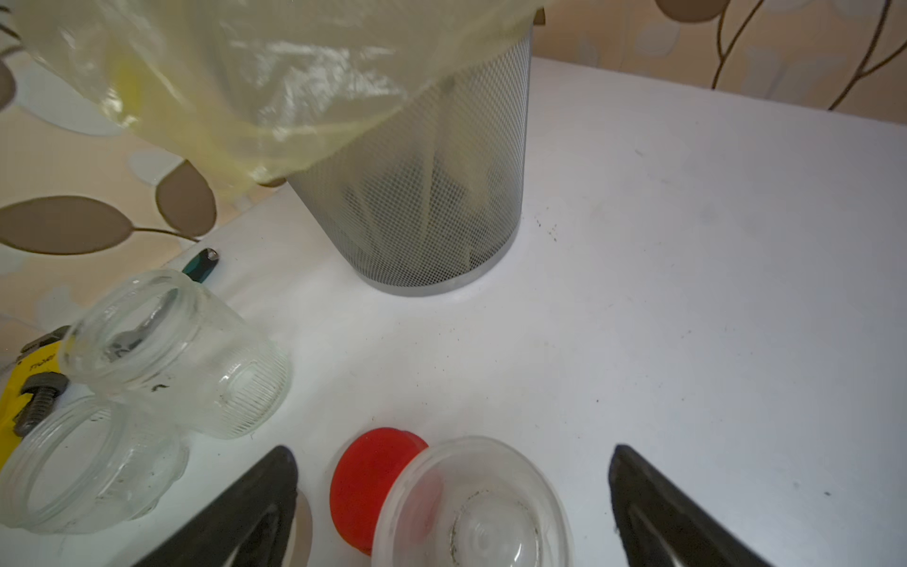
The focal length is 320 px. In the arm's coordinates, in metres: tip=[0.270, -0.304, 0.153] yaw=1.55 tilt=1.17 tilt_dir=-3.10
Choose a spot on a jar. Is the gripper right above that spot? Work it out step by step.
Jar: at (162, 349)
Going straight down, the gripper lands at: (487, 517)
Gap right in the picture ≈ -0.186 m
Gap up in the picture ≈ 0.074 m
Picture right, in the arm's axes = (cos(yaw), sin(yaw)) = (cos(1.55), sin(1.55)) = (0.021, 1.000)
Picture up, in the arm's axes = (-sin(yaw), cos(yaw)) = (-1.000, 0.021)
Move = gap right × picture right + gap up × picture up = -0.186 × (0.021, 1.000) + 0.074 × (-1.000, 0.021) = (-0.078, -0.184) m
New position = tip + move = (0.270, -0.304) + (-0.078, -0.184) = (0.192, -0.488) m
Length of the move = √((-0.078)² + (-0.184)²) = 0.200 m
Lined up (within 0.02 m)? 0.200 ≥ 0.02, so no
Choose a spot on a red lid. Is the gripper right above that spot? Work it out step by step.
Red lid: at (382, 451)
Going straight down, the gripper lands at: (487, 517)
Gap right in the picture ≈ -0.067 m
Gap up in the picture ≈ 0.034 m
Picture right, in the arm's axes = (cos(yaw), sin(yaw)) = (cos(1.55), sin(1.55)) = (0.021, 1.000)
Picture up, in the arm's axes = (-sin(yaw), cos(yaw)) = (-1.000, 0.021)
Move = gap right × picture right + gap up × picture up = -0.067 × (0.021, 1.000) + 0.034 × (-1.000, 0.021) = (-0.035, -0.066) m
New position = tip + move = (0.270, -0.304) + (-0.035, -0.066) = (0.235, -0.370) m
Length of the move = √((-0.035)² + (-0.066)²) = 0.075 m
Lined up (within 0.02 m)? 0.075 ≥ 0.02, so no
